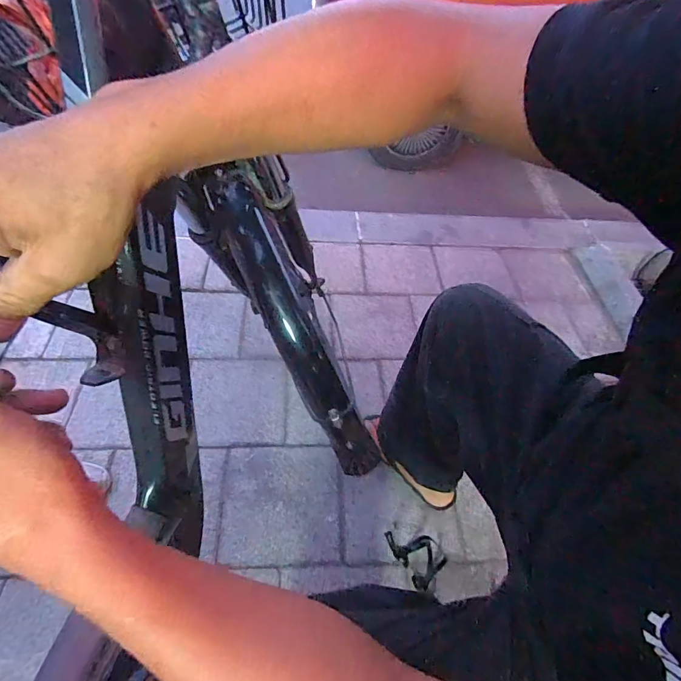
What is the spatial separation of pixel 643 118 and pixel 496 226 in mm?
1394

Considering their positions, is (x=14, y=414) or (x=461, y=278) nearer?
(x=14, y=414)

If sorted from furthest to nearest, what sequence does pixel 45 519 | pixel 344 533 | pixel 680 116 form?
1. pixel 344 533
2. pixel 680 116
3. pixel 45 519

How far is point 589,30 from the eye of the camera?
24.7 cm

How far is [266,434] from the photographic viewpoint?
3.291 feet

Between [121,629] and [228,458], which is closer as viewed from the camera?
[121,629]

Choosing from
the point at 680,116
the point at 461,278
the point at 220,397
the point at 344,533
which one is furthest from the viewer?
the point at 461,278

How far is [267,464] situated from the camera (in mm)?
954

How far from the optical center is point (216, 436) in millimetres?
991

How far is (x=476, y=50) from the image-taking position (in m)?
0.27

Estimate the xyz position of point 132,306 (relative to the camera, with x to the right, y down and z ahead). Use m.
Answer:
(-0.180, -0.029, 0.366)

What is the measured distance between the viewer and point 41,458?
0.22 m

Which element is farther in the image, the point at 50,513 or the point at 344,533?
the point at 344,533

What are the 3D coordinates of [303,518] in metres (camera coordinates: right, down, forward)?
(-0.078, 0.373, 0.890)

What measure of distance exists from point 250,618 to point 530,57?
0.39m

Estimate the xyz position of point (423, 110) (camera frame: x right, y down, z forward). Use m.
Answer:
(0.057, -0.159, 0.294)

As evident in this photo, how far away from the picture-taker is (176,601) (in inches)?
9.54

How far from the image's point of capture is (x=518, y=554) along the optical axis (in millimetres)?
410

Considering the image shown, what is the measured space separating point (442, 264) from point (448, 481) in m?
0.83

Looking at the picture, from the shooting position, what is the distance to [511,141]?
304 mm

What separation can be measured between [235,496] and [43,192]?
807 mm

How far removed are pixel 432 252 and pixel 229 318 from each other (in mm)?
725

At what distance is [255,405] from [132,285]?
0.72 meters
